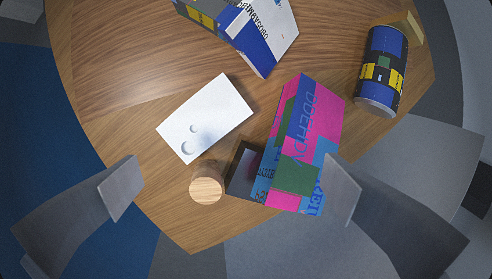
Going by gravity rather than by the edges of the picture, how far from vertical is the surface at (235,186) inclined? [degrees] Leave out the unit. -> 90
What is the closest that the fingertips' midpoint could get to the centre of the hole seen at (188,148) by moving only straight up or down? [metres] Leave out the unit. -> 0.037
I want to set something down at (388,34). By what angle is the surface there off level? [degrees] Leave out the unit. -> 51
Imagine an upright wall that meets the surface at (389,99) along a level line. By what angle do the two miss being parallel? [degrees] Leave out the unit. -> 70
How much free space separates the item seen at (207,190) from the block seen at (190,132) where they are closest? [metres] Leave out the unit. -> 0.011
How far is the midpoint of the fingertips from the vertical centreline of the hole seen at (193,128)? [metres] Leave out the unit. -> 0.029
